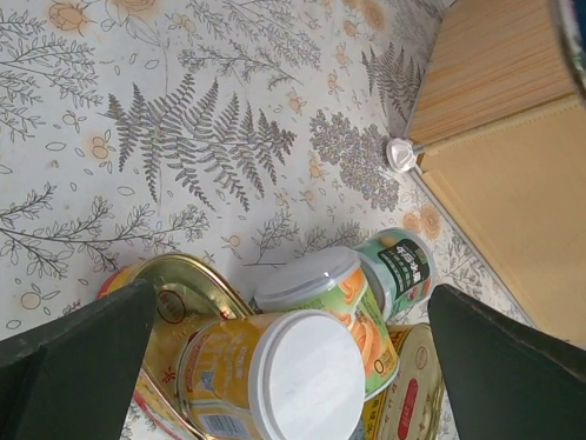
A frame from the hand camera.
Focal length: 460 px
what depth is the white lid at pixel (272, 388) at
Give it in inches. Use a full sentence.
Looking through the camera, the white lid at pixel (272, 388) is about 7.2 inches away.

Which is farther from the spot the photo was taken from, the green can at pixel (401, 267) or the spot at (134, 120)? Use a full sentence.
Of the pair the green can at pixel (401, 267) and the spot at (134, 120), the one farther out is the green can at pixel (401, 267).

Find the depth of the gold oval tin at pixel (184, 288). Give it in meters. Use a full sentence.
The gold oval tin at pixel (184, 288) is at a depth of 0.248 meters.

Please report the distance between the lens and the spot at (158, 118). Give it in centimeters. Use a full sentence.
From where the picture was taken, the spot at (158, 118) is about 30.3 centimeters away.

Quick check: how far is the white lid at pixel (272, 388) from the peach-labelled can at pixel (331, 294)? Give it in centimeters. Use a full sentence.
The distance separating the white lid at pixel (272, 388) and the peach-labelled can at pixel (331, 294) is roughly 10.1 centimeters.

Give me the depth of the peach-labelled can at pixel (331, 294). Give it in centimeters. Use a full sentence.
The camera sees the peach-labelled can at pixel (331, 294) at a depth of 27.7 centimeters.

